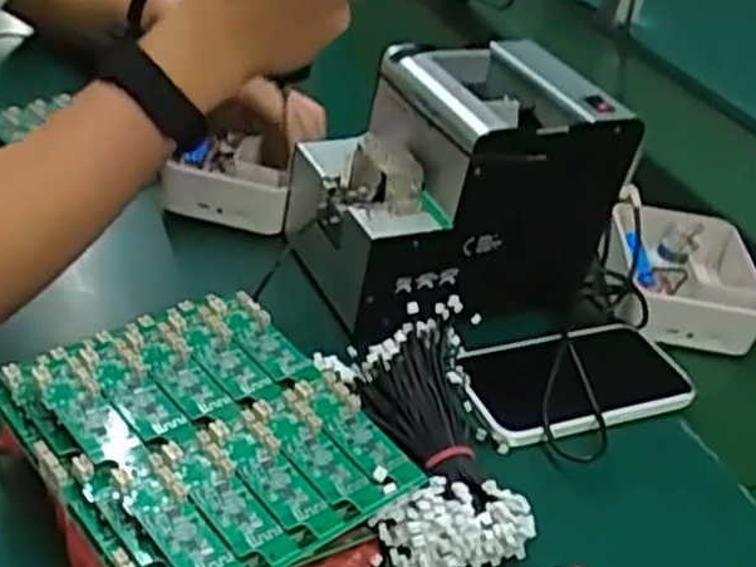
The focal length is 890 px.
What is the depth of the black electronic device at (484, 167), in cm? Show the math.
Endpoints: (291, 170), (633, 170)
Real size ~ 23.1 cm
Size in pixels = 633 - 291 = 342 px
Depth = focal length * real size / size in pixels = 890 * 23.1 / 342 = 60.1 cm
